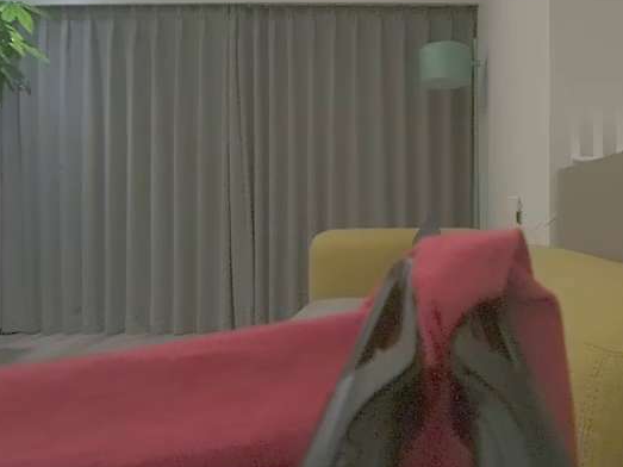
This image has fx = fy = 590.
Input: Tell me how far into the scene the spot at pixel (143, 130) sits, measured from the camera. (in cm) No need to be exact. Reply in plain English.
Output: The camera sees the spot at pixel (143, 130) at a depth of 400 cm.
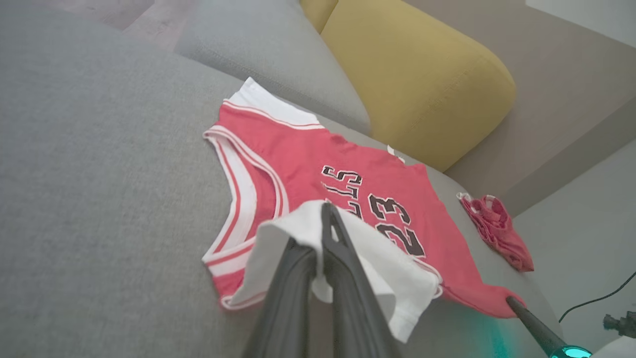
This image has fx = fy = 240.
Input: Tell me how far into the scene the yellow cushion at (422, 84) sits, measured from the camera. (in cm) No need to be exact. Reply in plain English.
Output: The camera sees the yellow cushion at (422, 84) at a depth of 70 cm.
